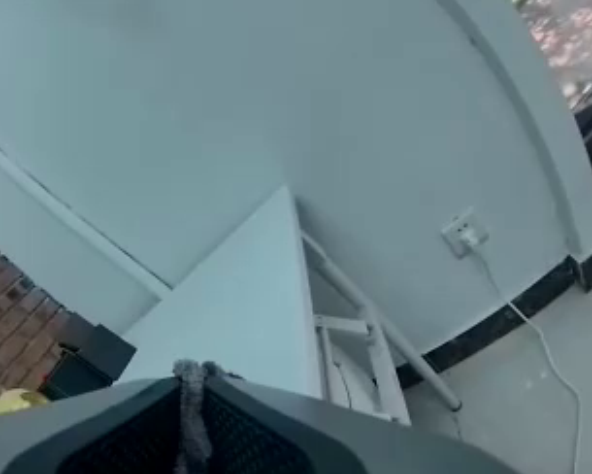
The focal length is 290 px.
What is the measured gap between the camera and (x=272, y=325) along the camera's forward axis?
266 mm

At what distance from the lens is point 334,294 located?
64.0 cm

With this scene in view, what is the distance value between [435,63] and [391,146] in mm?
166

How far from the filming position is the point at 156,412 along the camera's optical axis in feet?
0.251

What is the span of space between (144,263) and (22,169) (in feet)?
1.378

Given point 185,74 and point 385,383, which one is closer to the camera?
point 385,383

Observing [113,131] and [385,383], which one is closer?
[385,383]

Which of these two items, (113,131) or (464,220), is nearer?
(113,131)

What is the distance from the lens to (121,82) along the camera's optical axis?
0.459 meters

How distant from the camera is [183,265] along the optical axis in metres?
0.674

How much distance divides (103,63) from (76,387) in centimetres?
64.8

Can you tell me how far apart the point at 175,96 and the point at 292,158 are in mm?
250

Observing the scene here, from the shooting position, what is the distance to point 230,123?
0.516 meters

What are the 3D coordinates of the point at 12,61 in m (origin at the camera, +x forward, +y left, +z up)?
(0.395, 0.603, 0.419)

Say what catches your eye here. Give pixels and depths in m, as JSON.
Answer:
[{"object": "thin grey cloth", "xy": [189, 453], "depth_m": 0.087}]

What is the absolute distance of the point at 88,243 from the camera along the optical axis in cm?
63.6

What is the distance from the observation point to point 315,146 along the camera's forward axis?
543 mm

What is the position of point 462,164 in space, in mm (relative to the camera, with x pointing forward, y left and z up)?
(562, -326, 136)
